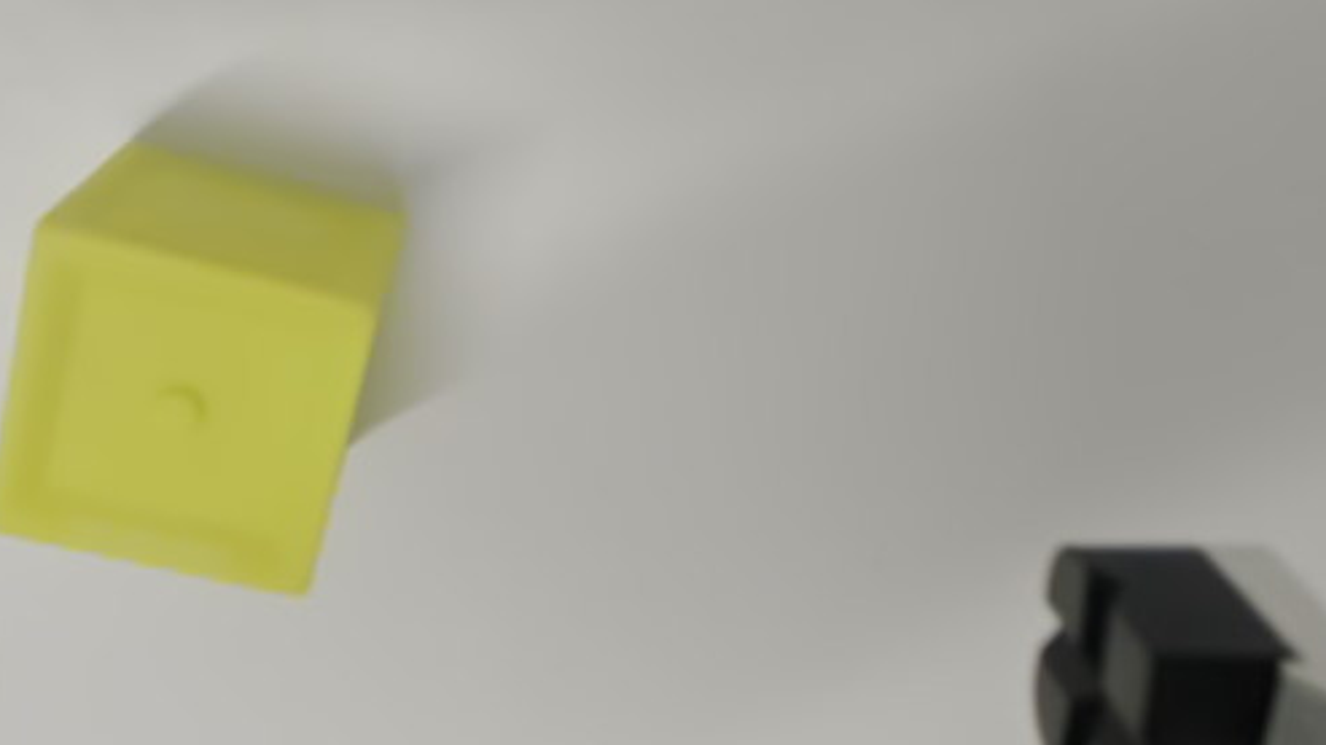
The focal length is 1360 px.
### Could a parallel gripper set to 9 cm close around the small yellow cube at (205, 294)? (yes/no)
Yes.

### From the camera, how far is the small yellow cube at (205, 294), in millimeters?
212 mm.

